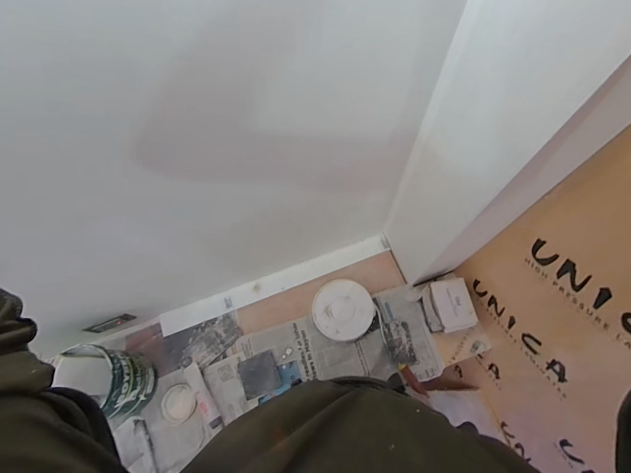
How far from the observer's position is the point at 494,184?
48.2 centimetres

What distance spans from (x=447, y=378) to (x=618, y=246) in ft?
3.409

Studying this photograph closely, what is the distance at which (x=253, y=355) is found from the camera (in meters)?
0.968

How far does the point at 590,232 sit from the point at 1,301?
0.717 m

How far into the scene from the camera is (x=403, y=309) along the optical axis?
3.234ft

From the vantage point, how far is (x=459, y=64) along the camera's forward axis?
1.511 ft

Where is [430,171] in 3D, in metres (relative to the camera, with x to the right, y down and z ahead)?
(0.216, -0.123, 0.643)

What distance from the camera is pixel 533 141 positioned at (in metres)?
0.391

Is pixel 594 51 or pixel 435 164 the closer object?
pixel 594 51

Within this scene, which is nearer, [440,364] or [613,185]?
[613,185]

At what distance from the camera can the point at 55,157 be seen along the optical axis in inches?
19.90

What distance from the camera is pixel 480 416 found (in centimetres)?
119.0

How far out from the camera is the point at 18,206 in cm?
47.3

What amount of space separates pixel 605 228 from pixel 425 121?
1.034 ft

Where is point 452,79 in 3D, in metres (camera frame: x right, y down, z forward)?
(0.194, -0.223, 0.484)

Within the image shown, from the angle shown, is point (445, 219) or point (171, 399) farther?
point (171, 399)

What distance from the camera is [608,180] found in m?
0.471

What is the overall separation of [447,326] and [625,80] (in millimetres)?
683

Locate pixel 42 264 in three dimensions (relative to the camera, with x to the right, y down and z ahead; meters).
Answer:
(-0.458, 0.047, 0.573)

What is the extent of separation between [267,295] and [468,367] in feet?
2.652

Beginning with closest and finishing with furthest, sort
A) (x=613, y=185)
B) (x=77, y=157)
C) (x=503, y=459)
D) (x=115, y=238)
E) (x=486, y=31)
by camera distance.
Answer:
(x=503, y=459), (x=486, y=31), (x=613, y=185), (x=77, y=157), (x=115, y=238)

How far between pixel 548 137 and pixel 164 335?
0.995 metres

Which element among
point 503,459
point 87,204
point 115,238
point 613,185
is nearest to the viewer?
point 503,459
